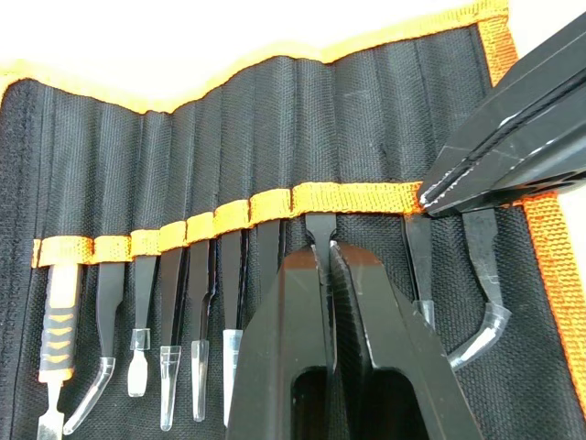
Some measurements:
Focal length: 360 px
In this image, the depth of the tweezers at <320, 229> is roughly 4.1in.
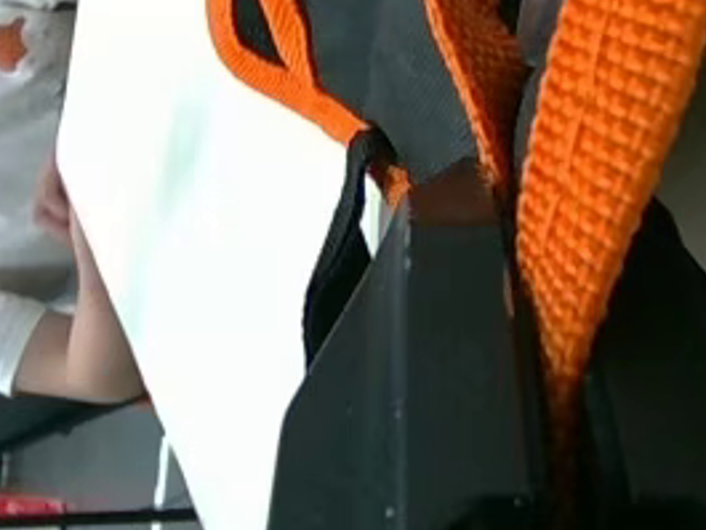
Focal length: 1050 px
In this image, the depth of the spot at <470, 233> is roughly 2.8in.
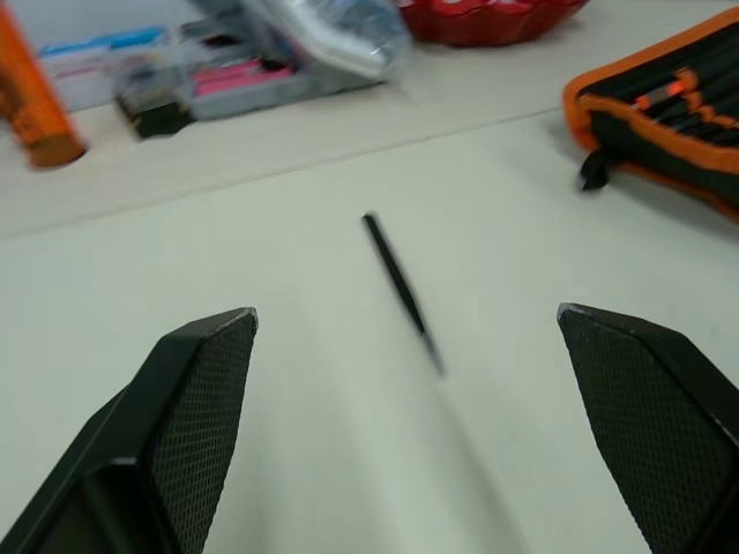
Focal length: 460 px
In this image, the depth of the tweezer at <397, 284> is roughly 8.9in.
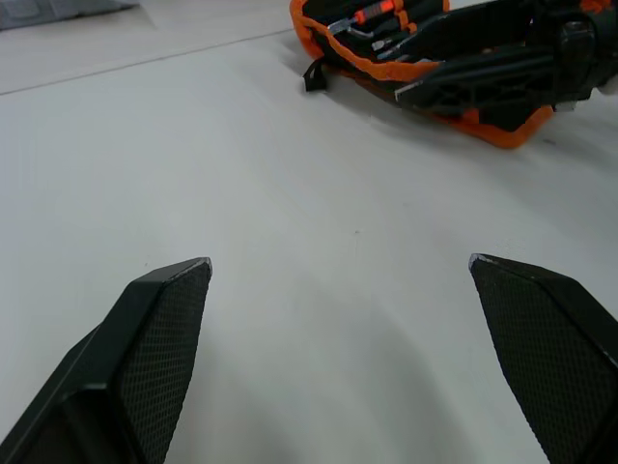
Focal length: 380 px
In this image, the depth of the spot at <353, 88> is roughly 10.3in.
